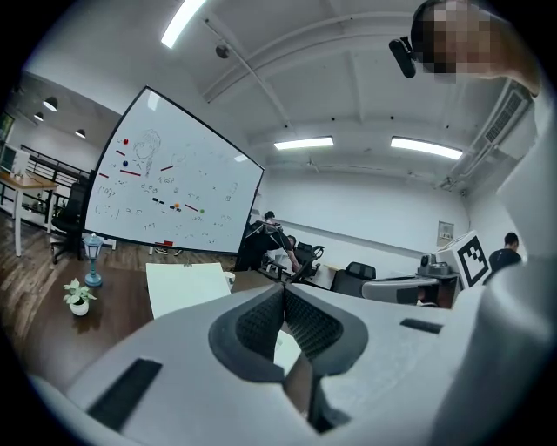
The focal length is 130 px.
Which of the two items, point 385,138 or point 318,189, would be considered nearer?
point 385,138

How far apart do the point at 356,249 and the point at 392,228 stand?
0.951 m

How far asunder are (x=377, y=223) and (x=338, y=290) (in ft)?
6.934

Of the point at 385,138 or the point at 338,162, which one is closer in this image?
the point at 385,138

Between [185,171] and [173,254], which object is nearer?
[185,171]

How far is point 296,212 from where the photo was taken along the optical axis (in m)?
3.711

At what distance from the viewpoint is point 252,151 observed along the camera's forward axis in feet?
11.830

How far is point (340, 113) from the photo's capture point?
1.887 m

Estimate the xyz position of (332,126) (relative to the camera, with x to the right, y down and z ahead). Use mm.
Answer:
(1046, -1885, 2205)

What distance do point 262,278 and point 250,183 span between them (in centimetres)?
85.2

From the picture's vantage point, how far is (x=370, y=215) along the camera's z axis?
8.787 feet

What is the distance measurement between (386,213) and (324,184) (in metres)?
1.742

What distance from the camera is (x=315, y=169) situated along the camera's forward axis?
348.7 centimetres

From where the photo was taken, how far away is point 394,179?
2469 mm

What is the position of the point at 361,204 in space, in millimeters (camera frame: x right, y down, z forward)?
(1924, -384, 2826)

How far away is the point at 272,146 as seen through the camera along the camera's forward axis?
348.7 centimetres

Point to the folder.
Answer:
(188,287)

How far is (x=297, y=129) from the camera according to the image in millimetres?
2591
